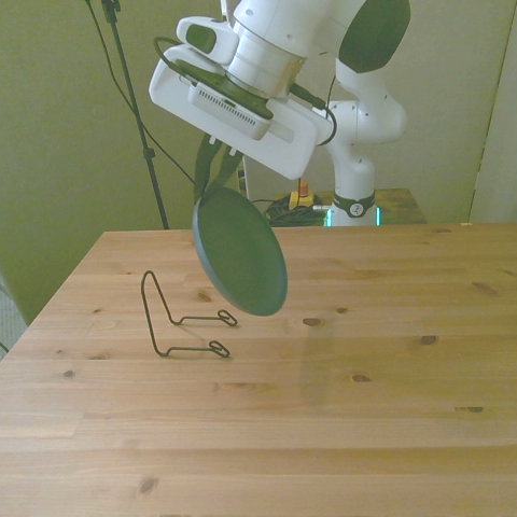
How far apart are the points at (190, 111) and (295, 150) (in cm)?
12.9
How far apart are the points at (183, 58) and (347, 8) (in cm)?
18.5
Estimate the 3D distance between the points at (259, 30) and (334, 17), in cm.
10.6
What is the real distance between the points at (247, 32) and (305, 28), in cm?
5.7
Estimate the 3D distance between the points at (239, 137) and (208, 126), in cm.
3.9
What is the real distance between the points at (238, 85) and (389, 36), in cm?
17.7
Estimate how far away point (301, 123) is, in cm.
47.0
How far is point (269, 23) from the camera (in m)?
0.40
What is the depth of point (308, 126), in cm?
47.2
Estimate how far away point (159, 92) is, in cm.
47.9
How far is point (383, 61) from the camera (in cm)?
49.6
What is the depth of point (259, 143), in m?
0.49
